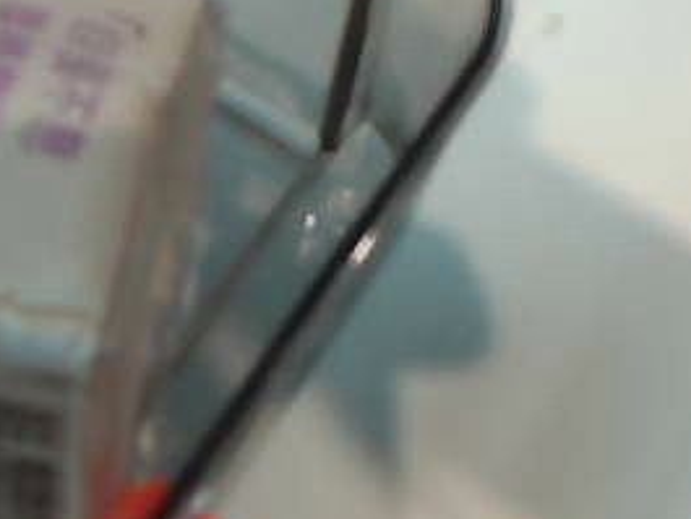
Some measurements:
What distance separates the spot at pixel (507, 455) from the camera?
Approx. 194 mm
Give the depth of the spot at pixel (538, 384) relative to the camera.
Approx. 199 mm
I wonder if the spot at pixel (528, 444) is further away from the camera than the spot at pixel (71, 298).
Yes
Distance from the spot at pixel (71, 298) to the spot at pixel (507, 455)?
Approx. 120 mm
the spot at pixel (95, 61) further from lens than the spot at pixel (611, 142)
No
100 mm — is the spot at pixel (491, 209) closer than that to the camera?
No
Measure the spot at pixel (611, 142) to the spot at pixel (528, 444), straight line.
Approx. 63 mm
